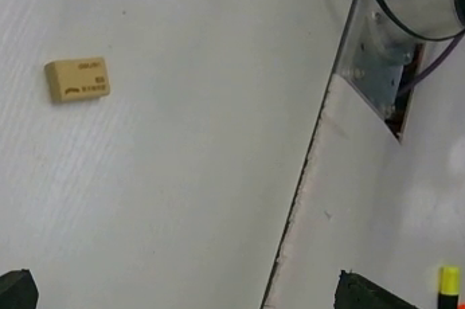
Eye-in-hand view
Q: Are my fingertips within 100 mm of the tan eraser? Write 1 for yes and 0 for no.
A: 0
